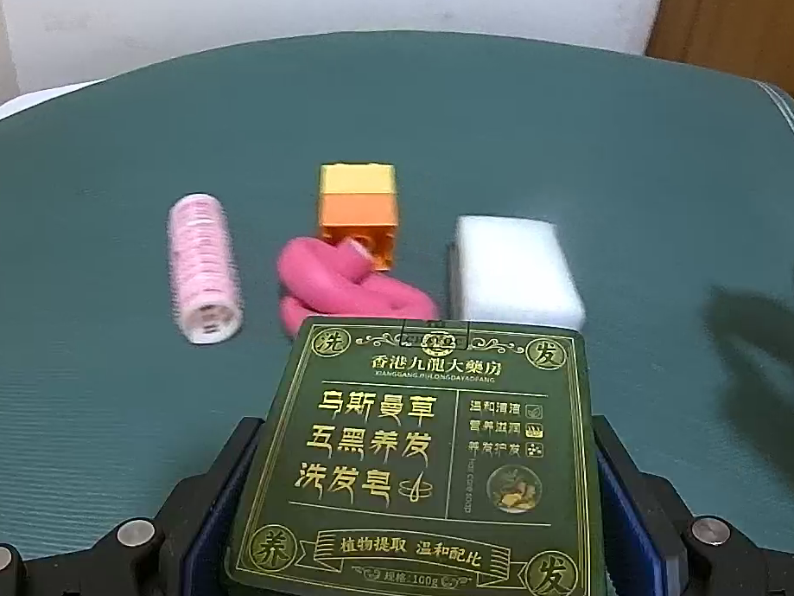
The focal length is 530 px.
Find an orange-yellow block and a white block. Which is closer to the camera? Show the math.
Orange-yellow block: at (354, 196), depth ≈ 22.9 cm
White block: at (512, 274), depth ≈ 20.8 cm
Comparison: 20.8 < 22.9
Closer: white block
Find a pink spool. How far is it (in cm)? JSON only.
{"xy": [206, 290], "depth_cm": 19.3}
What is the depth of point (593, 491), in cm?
8.4
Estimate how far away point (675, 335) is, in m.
0.231
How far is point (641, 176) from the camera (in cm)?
30.7
